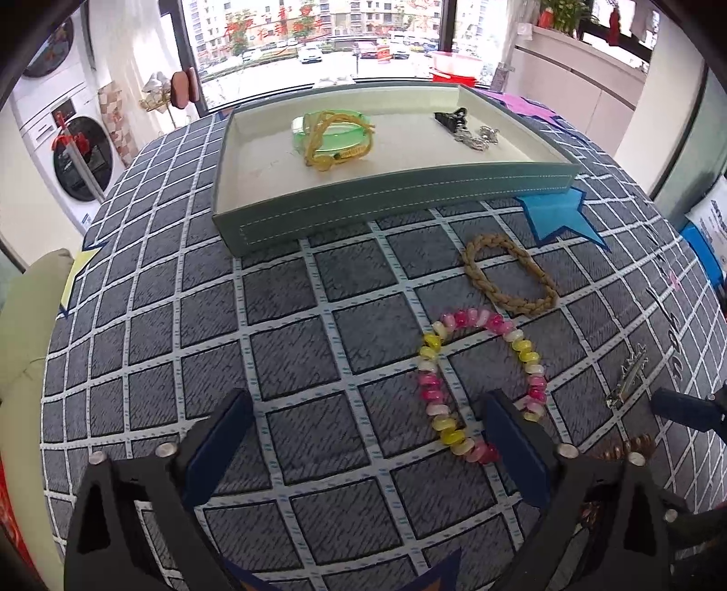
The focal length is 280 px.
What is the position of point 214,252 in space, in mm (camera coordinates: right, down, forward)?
(-98, -38, 160)

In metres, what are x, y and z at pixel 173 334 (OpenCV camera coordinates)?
(-0.109, 0.013, 0.131)

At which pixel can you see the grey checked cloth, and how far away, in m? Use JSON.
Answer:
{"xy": [296, 346], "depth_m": 0.128}

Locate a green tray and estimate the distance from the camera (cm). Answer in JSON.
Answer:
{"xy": [387, 203], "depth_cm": 15.9}

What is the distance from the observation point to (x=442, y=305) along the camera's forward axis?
13.9cm

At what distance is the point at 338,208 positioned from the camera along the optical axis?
15.1cm

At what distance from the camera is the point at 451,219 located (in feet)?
0.561

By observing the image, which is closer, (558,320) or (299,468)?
(299,468)

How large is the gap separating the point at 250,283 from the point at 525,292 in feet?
0.512

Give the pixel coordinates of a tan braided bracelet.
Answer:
(542, 281)

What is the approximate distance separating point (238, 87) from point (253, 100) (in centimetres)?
16.4

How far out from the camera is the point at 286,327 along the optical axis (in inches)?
5.24

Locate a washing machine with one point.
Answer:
(100, 152)

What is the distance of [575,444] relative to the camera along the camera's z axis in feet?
0.324

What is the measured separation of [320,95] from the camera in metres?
0.243

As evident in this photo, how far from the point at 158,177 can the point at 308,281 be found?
25.6 cm

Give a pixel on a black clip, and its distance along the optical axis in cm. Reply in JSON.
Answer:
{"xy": [449, 119], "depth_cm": 23.0}

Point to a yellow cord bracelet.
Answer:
(346, 152)

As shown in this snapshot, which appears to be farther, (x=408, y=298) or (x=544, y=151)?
(x=544, y=151)

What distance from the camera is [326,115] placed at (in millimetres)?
193

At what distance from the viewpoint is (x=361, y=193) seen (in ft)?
0.479

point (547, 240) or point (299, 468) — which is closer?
point (299, 468)

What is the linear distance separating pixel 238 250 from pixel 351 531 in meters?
0.155
